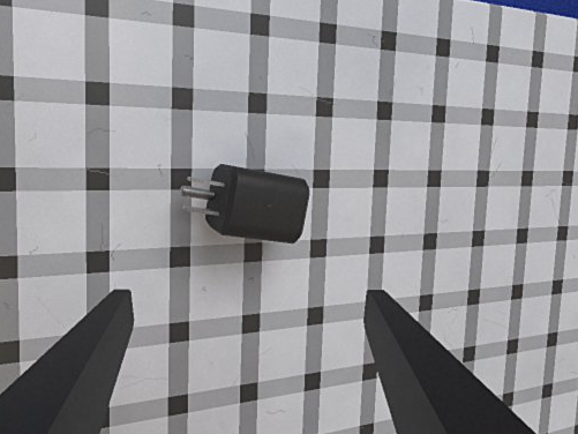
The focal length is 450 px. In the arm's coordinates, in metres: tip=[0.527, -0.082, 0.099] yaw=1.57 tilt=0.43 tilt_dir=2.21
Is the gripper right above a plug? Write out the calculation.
Plug: pixel (252, 203)
Going straight down, the gripper lands at: (185, 241)
Gap right in the image ≈ 0.021 m
Gap up in the image ≈ 0.022 m
Image right, in the arm's axes = (cos(yaw), sin(yaw)) = (cos(1.57), sin(1.57)) = (0.001, 1.000)
Image up, in the arm's axes = (-sin(yaw), cos(yaw)) = (-1.000, 0.001)
Move = gap right · image right + gap up · image up = 0.021 · (0.001, 1.000) + 0.022 · (-1.000, 0.001) = (-0.022, 0.021) m
New position = tip + move = (0.527, -0.082) + (-0.022, 0.021) = (0.505, -0.061) m
Distance to move = √((-0.022)² + 0.021²) = 0.030 m
Lined up (within 0.02 m)? 0.030 ≥ 0.02, so no
